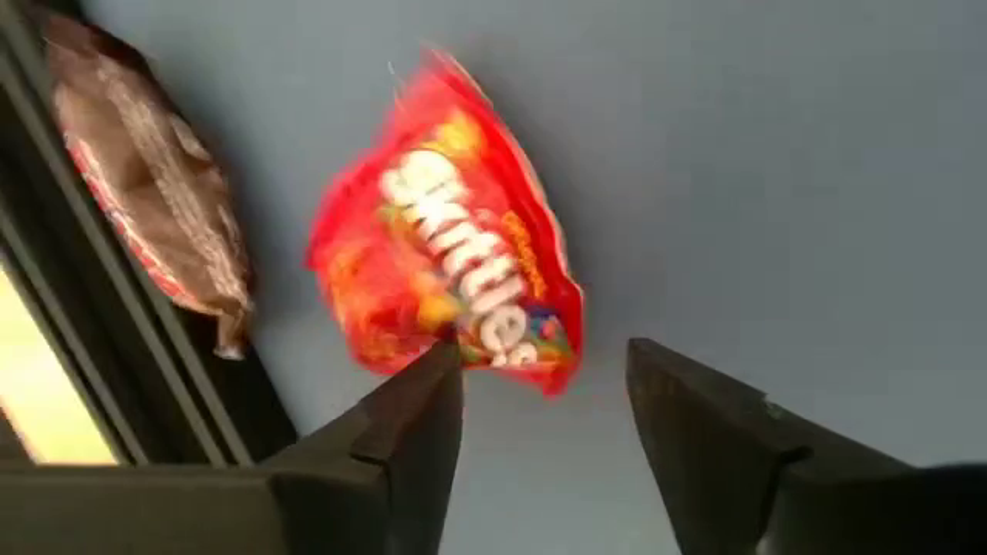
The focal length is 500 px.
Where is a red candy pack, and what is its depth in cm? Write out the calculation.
Position in the image: (455, 285)
Edges: (331, 307), (545, 198)
Span in the image = sqrt((545 - 331)**2 + (307 - 198)**2) = 240 px
Real span ~ 5.4 cm
Distance = focal length * real span / span in the image = 500 * 5.4 / 240 = 11.2 cm
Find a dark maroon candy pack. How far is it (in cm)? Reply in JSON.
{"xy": [147, 170], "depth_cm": 12.7}
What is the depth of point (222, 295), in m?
0.132
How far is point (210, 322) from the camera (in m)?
0.150
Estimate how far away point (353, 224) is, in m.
0.112
